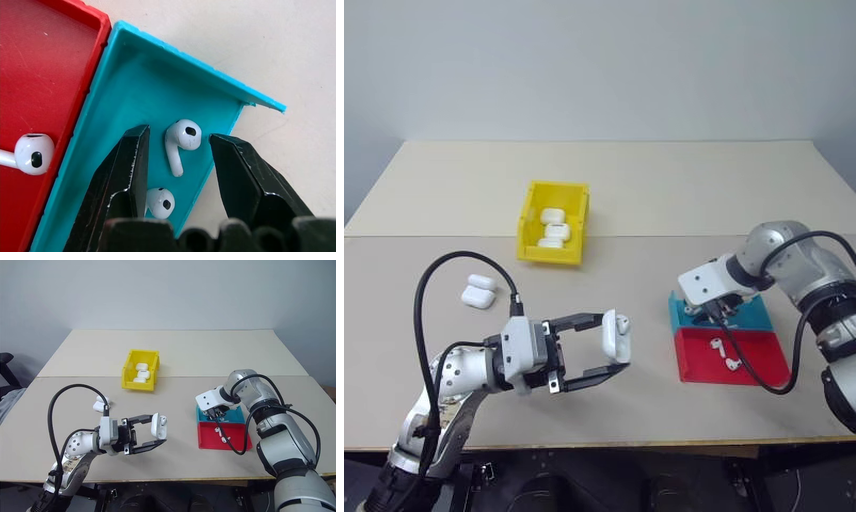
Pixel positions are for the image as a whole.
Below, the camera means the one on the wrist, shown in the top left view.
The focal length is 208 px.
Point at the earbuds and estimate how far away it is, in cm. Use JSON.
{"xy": [181, 139], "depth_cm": 9.8}
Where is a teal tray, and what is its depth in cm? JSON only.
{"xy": [131, 84], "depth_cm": 9.8}
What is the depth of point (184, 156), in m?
0.11
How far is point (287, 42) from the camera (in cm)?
11.2
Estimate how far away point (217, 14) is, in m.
0.10
